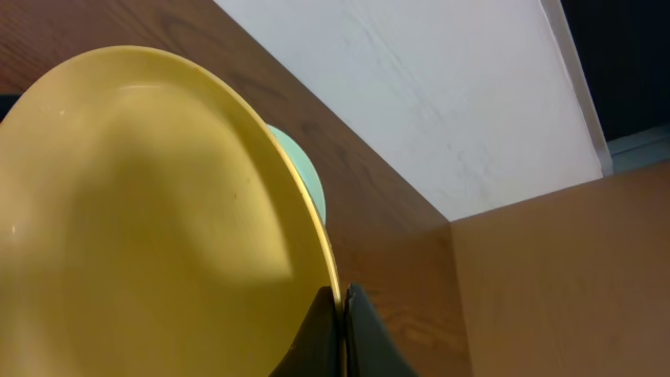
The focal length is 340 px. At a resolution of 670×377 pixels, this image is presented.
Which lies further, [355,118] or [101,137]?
[355,118]

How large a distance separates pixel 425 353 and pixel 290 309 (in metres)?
0.572

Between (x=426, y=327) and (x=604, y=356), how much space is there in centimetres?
31.1

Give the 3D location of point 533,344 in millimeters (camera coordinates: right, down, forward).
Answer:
(401, 312, 669)

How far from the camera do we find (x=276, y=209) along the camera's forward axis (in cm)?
11.5

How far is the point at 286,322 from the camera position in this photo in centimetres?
11.8

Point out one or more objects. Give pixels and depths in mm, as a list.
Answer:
- yellow plate (137, 209): 146 mm

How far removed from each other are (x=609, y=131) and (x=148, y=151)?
900mm

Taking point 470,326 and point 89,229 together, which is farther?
point 470,326

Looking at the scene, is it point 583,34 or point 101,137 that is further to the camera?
point 583,34

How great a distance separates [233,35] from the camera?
49.4 cm

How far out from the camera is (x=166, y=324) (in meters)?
0.143

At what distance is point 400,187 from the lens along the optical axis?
30.10 inches

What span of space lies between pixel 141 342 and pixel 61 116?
0.102m

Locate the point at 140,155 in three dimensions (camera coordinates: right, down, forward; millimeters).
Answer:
(-80, -13, 141)

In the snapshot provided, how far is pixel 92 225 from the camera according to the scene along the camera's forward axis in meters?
0.152

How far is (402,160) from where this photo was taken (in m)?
0.746

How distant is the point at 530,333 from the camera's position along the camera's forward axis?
68.3cm
